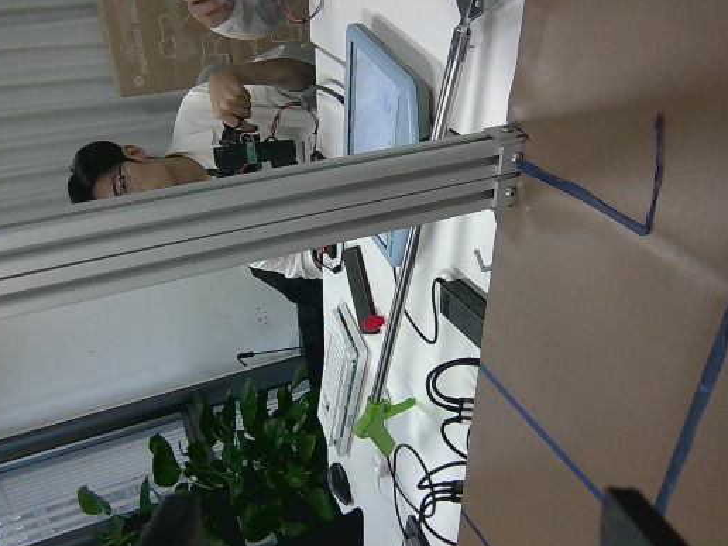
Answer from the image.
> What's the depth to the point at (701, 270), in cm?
I'd estimate 41.2 cm.
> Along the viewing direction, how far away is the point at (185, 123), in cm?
The camera is 147.1 cm from the point at (185, 123).
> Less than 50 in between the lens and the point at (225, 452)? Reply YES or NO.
NO.
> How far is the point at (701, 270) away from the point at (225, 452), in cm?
Estimated: 269.0 cm.
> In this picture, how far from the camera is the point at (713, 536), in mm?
Close to 457 mm.
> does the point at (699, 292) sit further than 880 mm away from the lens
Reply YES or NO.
NO.
